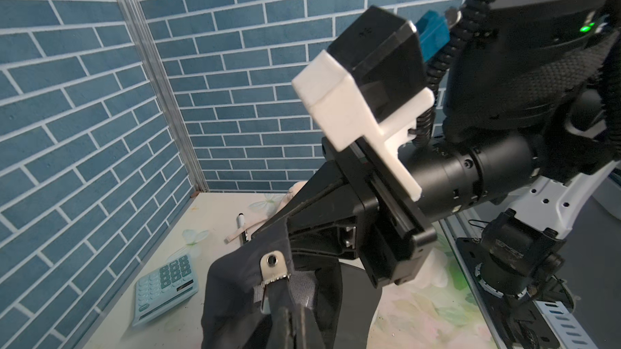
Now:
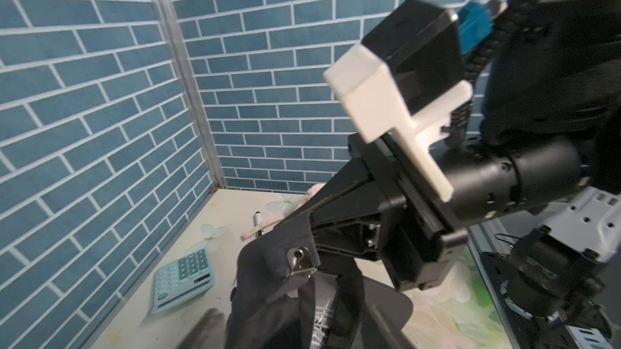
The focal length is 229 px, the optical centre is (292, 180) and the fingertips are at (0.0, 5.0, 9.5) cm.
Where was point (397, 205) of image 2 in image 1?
[371, 207]
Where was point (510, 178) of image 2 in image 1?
[473, 174]
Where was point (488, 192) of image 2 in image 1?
[453, 188]
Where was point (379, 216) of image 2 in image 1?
[354, 219]
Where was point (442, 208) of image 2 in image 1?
[412, 208]
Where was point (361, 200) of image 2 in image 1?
[336, 204]
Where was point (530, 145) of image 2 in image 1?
[489, 141]
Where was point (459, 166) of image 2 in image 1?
[426, 165]
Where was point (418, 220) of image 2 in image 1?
[391, 220]
